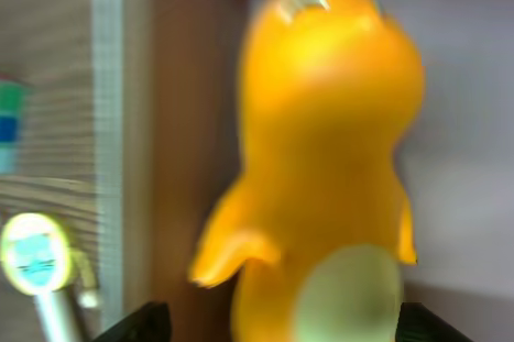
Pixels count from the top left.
Move the jaws to point at the yellow toy near 310,225: how far each way? No need to be exact. Tell me briefly.

Move 10 millimeters right and 19 millimeters up to align with the yellow toy near 310,225.

Would the hand remain short of the yellow toy near 310,225 following a 37 millimeters forward move along its axis? Answer yes or no.

no

